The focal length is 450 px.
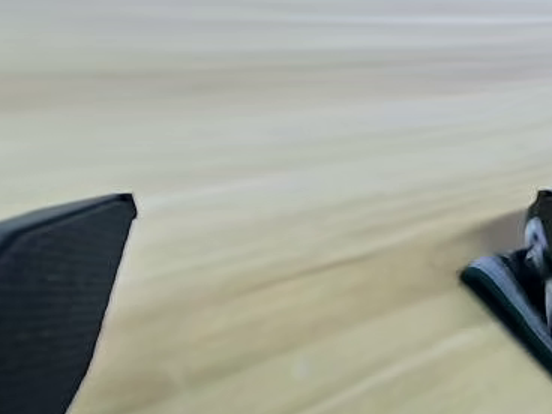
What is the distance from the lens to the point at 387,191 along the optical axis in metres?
0.22

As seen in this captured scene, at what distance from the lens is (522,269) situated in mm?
182

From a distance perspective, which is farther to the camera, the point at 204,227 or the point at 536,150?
the point at 536,150

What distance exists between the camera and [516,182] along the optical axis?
24.0 cm

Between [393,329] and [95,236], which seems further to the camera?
[393,329]

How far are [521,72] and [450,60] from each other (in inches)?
2.32

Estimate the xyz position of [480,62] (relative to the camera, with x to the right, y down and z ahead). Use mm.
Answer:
(159, -113, 342)

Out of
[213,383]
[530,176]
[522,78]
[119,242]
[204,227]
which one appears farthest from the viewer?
[522,78]

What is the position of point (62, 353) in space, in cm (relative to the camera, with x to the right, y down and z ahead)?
(-3.4, 2.3, 7.5)

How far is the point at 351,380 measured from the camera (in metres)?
0.15

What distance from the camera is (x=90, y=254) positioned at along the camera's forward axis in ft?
0.27

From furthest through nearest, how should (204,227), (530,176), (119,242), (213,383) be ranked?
(530,176), (204,227), (213,383), (119,242)

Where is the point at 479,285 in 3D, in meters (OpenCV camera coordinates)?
(0.085, 0.033, 0.187)

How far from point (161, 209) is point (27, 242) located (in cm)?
12.1

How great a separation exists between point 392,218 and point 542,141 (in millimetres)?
140

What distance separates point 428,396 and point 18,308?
129 mm

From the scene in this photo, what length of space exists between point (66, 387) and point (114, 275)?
0.86 inches

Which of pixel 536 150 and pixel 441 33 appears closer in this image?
pixel 536 150

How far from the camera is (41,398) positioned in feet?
0.23

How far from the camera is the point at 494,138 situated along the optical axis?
0.27 meters

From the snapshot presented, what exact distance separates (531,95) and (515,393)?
240 mm

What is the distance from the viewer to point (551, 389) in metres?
0.16

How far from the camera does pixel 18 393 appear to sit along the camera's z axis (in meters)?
0.07
